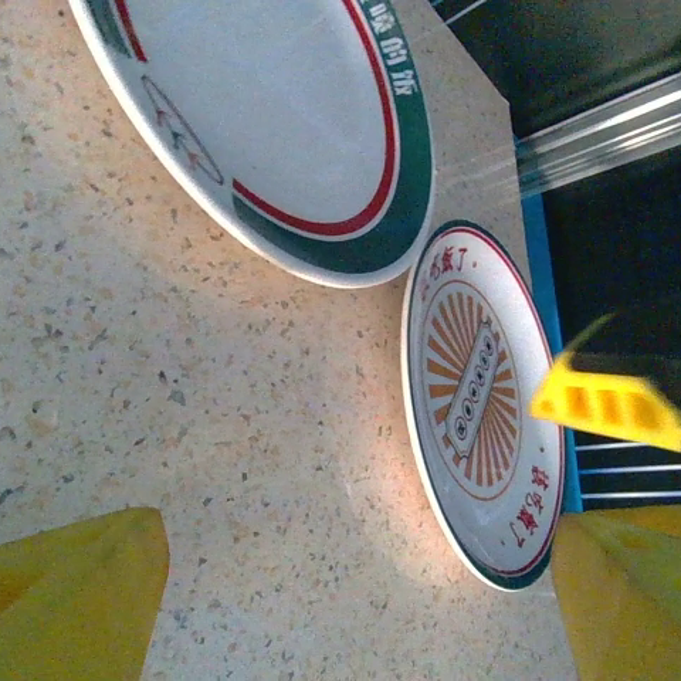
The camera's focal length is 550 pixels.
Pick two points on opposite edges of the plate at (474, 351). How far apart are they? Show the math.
Physical size ≈ 17.2 cm
Edge pixels: (453, 221), (510, 588)
Apparent size = √((510 − 453)² + (588 − 221)²) = 371 px
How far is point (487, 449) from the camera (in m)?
0.28
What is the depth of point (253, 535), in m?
0.16
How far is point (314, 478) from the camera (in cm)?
18.6
